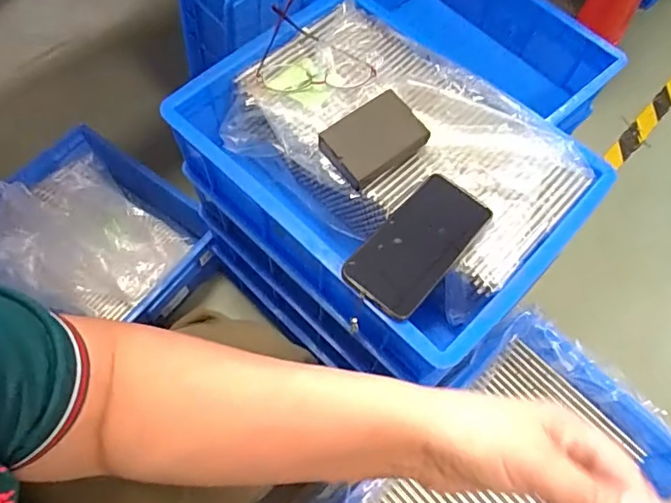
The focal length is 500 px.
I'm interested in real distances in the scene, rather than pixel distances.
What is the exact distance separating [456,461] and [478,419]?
0.025 metres

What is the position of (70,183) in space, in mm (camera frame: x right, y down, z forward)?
(-424, -108, 800)

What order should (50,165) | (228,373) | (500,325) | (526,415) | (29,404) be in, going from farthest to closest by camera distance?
(50,165) > (500,325) > (228,373) > (526,415) > (29,404)

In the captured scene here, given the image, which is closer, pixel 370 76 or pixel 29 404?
pixel 29 404

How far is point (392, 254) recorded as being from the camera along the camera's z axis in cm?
48.0

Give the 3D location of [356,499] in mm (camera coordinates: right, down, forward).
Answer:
(23, 278, 562)

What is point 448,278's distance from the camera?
0.490m

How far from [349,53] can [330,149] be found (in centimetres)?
16.7

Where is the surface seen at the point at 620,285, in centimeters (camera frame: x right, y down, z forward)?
(55.5, 6.7, 97.5)

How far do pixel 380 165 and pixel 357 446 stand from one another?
309 millimetres

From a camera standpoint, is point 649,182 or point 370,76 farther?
point 649,182

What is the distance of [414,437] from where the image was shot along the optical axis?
0.883 ft

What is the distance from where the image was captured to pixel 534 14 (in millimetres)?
822

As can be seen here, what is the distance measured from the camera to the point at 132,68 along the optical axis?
3.804 feet

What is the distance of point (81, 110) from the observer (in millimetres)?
1171

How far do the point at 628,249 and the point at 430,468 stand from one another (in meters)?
1.009

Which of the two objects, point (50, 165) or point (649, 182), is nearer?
point (50, 165)

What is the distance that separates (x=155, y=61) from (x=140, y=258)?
599mm

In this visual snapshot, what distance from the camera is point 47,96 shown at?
3.796 feet

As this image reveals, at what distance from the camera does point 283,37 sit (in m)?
0.602

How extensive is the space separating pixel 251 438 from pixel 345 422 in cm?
5.5

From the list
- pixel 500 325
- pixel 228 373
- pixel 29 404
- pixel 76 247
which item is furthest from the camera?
pixel 76 247

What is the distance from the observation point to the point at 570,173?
529 mm
